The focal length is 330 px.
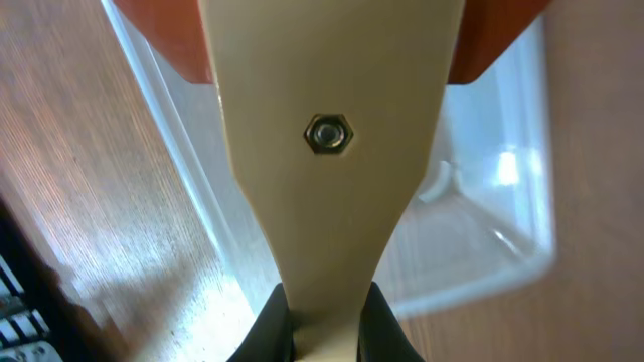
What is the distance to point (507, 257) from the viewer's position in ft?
1.004

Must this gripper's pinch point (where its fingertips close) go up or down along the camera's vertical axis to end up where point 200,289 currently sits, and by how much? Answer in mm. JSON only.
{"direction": "down", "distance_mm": 71}

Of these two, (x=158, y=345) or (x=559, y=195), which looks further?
(x=158, y=345)

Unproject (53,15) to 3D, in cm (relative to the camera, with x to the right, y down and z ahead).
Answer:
(-20.3, -12.6, 24.7)

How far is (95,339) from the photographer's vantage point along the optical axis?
334mm

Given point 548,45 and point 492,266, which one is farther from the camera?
point 492,266

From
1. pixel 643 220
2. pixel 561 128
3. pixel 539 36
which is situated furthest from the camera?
pixel 643 220

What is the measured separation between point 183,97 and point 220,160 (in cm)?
5.9

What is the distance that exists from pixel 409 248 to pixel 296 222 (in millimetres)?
262

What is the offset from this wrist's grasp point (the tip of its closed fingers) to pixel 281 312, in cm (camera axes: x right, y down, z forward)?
(-0.8, -0.7, -2.6)

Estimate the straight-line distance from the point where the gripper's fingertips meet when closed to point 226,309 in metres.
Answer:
0.263

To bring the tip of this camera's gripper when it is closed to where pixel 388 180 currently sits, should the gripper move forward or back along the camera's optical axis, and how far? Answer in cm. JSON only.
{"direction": "back", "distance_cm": 3.6}

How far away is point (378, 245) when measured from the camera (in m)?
0.065

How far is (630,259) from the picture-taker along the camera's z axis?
0.307 meters

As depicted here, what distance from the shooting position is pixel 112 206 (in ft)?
0.957

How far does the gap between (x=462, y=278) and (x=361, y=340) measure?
0.289 meters

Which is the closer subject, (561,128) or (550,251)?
(561,128)

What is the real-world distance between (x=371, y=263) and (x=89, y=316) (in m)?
0.375

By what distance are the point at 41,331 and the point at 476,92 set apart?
0.451 m

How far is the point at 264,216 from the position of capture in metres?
0.062

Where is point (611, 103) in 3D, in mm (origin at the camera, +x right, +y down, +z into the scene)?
(240, -63, 266)

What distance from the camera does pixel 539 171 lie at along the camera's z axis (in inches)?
11.10

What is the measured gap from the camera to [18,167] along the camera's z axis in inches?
11.09

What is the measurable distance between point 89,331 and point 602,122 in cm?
51.8

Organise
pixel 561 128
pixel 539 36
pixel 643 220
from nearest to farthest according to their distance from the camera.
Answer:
pixel 539 36
pixel 561 128
pixel 643 220

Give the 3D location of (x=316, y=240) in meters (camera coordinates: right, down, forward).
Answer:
(-0.001, 0.012, 0.064)

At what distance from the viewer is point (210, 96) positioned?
26.4cm
